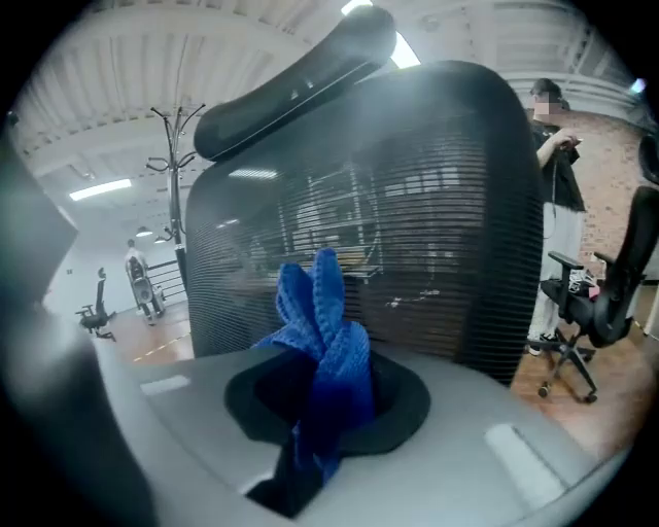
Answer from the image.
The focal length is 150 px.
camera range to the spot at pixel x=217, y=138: 19.9 cm
